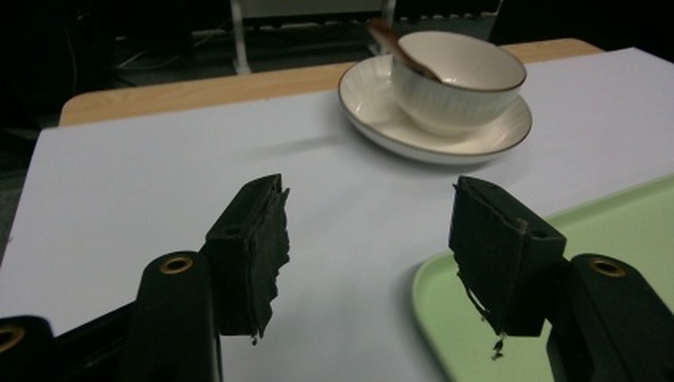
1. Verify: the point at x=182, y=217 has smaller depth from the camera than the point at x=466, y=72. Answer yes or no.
yes
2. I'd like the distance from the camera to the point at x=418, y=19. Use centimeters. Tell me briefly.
233 centimeters.
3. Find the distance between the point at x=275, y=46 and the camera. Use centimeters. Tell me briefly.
I'd estimate 188 centimeters.
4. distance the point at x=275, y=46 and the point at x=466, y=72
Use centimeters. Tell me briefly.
It comes to 174 centimeters.
